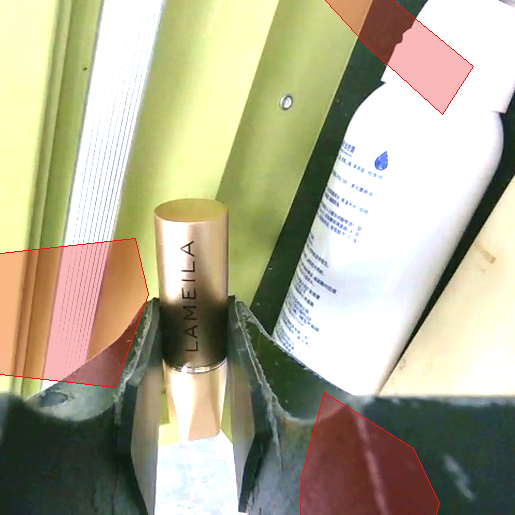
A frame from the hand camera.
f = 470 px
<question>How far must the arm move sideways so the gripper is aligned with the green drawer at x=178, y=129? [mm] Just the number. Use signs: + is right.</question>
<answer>-5</answer>
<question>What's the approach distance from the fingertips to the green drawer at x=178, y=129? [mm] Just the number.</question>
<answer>27</answer>
